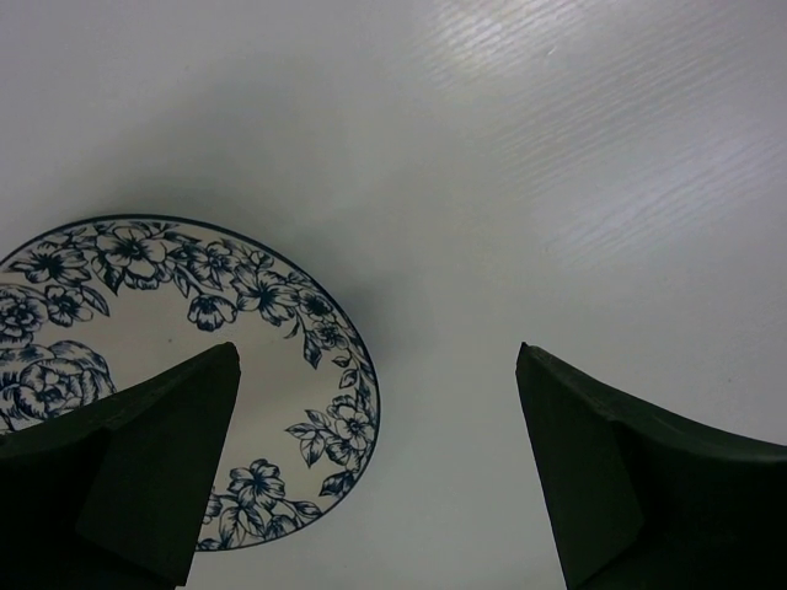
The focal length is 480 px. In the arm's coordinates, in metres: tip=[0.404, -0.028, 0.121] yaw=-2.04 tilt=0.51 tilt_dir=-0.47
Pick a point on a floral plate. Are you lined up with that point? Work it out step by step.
Floral plate: at (111, 300)
Where the gripper would land: (383, 256)
Error right in the picture ≈ -0.139 m
Error up in the picture ≈ -0.019 m
Picture right, in the arm's axes = (cos(yaw), sin(yaw)) = (cos(-2.04), sin(-2.04)) = (-0.452, -0.892)
Picture up, in the arm's axes = (-sin(yaw), cos(yaw)) = (0.892, -0.452)
Move = error right * picture right + error up * picture up = -0.139 * (-0.452, -0.892) + (-0.019) * (0.892, -0.452) = (0.046, 0.133) m
Target = tip + move = (0.404, -0.028) + (0.046, 0.133) = (0.450, 0.105) m
Length of the move = sqrt(0.046^2 + 0.133^2) = 0.141 m
Lined up (within 0.02 m)? 0.141 >= 0.02, so no
